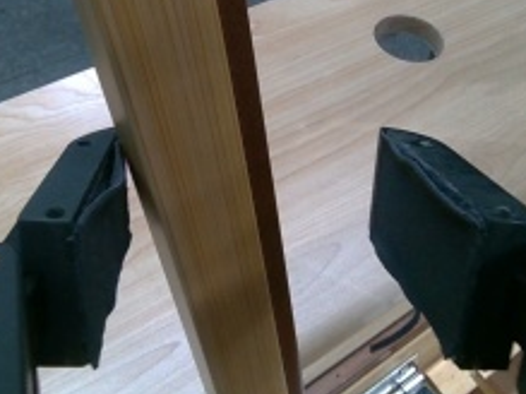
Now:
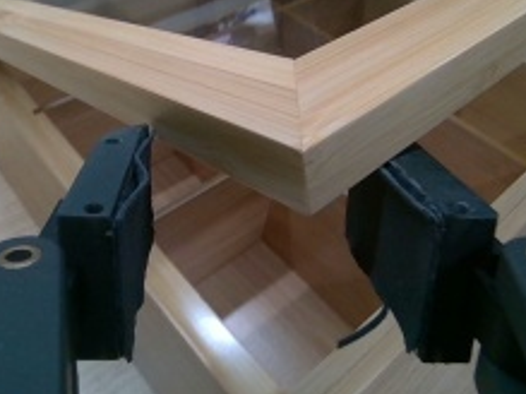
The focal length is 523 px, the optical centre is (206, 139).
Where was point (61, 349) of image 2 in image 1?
on the gripper
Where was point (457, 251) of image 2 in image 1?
on the gripper
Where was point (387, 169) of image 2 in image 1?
on the gripper
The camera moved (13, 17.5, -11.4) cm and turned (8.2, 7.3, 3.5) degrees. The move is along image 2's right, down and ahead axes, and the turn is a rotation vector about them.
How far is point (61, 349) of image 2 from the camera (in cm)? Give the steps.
Match in image 1: it moves with the camera, so can't triangulate
Depth by eye ≈ 5.3 cm
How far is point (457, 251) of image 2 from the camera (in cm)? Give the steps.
Match in image 1: it moves with the camera, so can't triangulate
Depth by eye ≈ 7.1 cm
